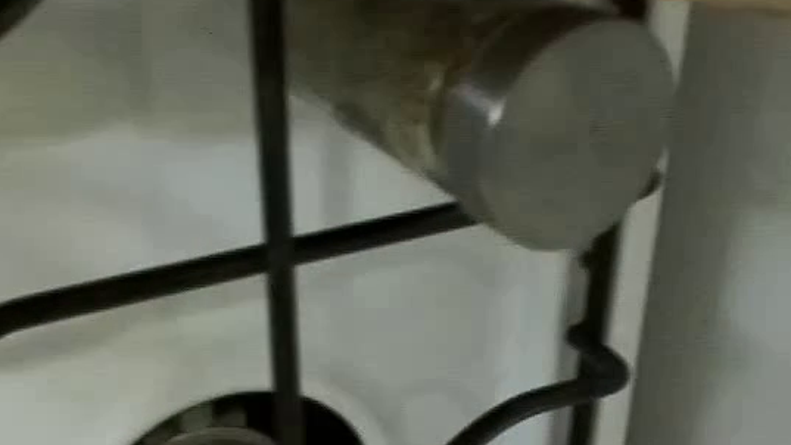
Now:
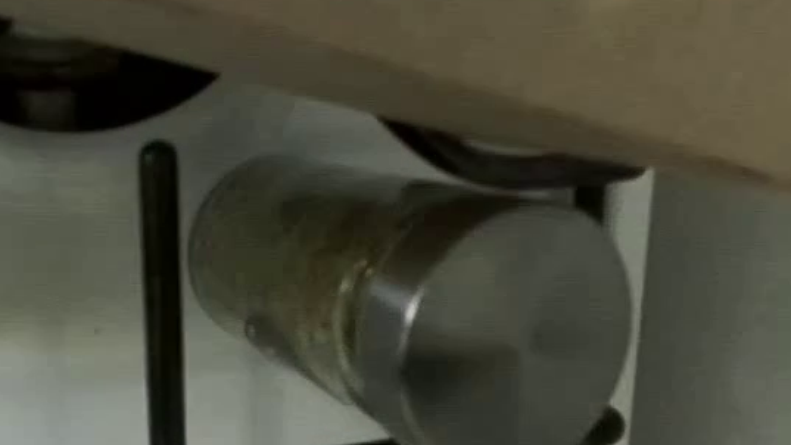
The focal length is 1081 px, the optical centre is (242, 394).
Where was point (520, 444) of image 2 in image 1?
[576, 219]
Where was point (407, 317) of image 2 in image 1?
[491, 121]
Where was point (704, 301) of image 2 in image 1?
[743, 43]
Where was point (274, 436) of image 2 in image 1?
[351, 194]
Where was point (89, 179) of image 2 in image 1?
out of view
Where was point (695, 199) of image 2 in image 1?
out of view
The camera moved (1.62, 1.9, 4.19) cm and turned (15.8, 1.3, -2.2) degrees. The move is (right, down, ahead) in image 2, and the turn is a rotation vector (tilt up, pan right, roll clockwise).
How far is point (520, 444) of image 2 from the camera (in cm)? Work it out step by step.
Same point in image 1: (576, 219)
Lens distortion: small
Without the rotation = (576, 219) rotated by (-15.8, -1.3, 2.2) degrees = (548, 532)
Parallax in y = 532 − 444 = 88 px
Pixels from centre = 532 − 394 = 138 px
Depth = (focal length × move down − pixels from centre × move ahead) ÷ parallax = (1081 × 1.9 − 138 × 4.19) ÷ 88 = (2053.9 − 578.22) ÷ 88 = 1475.68 ÷ 88 = 16.8 cm
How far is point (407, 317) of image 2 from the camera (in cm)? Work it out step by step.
Same point in image 1: (491, 121)
Lens distortion: small
Without the rotation = (491, 121) rotated by (-15.8, -1.3, 2.2) degrees = (463, 434)
Parallax in y = 434 − 317 = 117 px
Pixels from centre = 434 − 394 = 40 px
Depth = (focal length × move down − pixels from centre × move ahead) ÷ parallax = (1081 × 1.9 − 40 × 4.19) ÷ 117 = (2053.9 − 167.6) ÷ 117 = 1886.3 ÷ 117 = 16.1 cm
